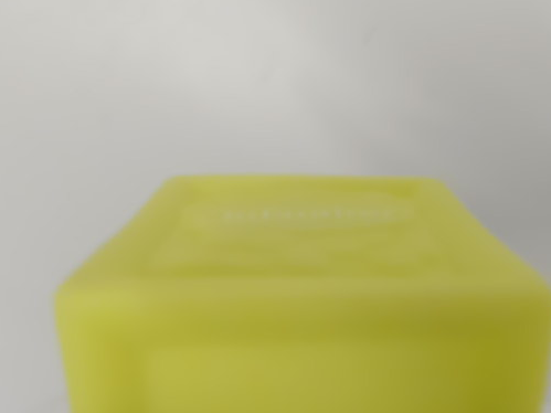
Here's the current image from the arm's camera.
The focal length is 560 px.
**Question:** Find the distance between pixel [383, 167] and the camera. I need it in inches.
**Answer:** Around 10in.

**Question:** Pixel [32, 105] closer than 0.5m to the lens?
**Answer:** yes

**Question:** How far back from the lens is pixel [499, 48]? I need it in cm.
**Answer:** Around 24cm.

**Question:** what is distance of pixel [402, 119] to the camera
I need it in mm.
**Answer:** Its depth is about 254mm.

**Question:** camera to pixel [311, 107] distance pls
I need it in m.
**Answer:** Depth: 0.26m.

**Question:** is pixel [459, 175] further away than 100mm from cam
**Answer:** yes

